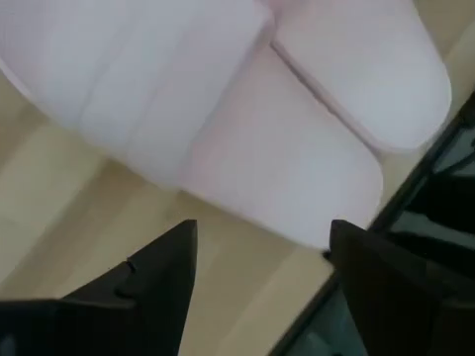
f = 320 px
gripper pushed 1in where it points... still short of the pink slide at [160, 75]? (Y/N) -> Y
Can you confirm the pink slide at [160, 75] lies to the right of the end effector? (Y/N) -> N
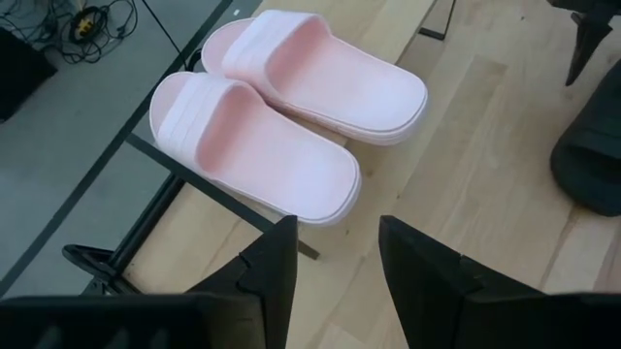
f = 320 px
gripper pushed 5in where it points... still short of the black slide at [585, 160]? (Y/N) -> Y
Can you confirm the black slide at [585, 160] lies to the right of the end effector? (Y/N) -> Y
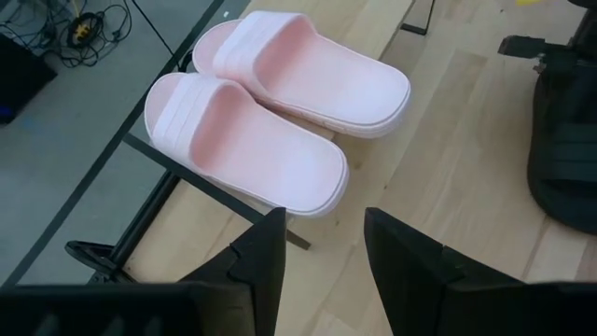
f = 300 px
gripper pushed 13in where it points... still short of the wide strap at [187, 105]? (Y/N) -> N
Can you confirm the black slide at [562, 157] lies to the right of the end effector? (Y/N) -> Y
